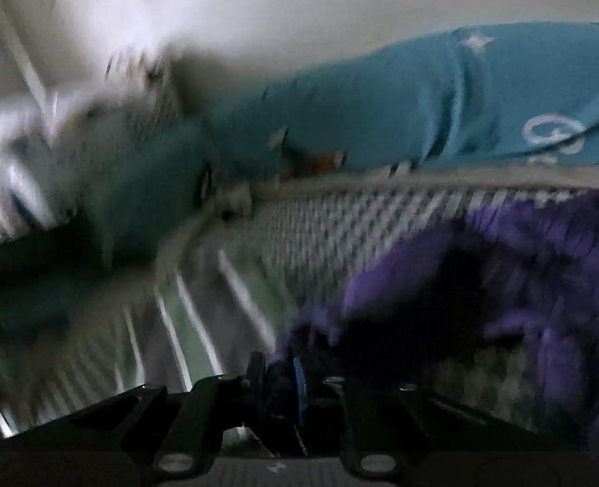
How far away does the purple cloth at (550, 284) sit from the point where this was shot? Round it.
About 19 centimeters
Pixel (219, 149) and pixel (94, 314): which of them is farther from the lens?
Pixel (219, 149)
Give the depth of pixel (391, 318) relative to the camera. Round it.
About 22 centimeters
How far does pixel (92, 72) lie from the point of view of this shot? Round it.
About 86 centimeters
